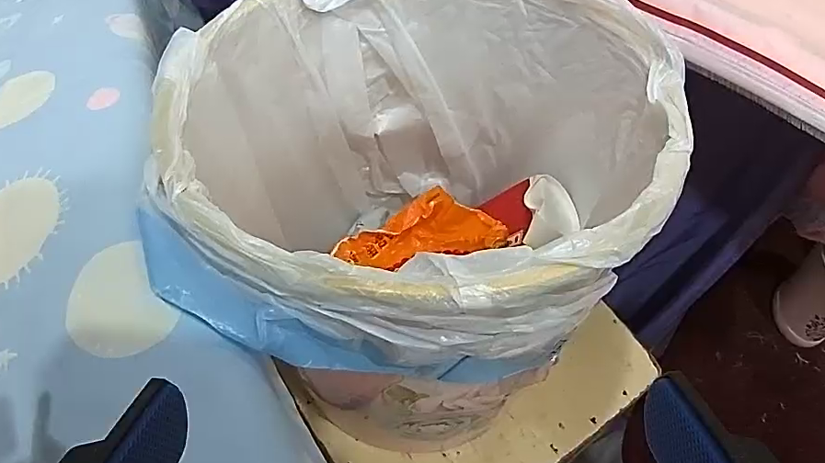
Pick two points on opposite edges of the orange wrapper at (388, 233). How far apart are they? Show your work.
True size ≈ 9.3 cm
Edges: (336, 245), (483, 213)
Size in pixels = √((483 - 336)² + (245 - 213)²) = 150 px
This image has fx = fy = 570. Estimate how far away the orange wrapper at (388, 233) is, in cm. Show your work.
Depth = focal length · true size / size in pixels = 570 · 9.3 / 150 = 35.3 cm
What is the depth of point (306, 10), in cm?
32.0
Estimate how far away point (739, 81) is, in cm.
27.3
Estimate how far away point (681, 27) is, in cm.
28.3
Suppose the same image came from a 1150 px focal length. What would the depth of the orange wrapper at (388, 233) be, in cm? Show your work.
Depth = focal length · true size / size in pixels = 1150 · 9.3 / 150 = 71.3 cm
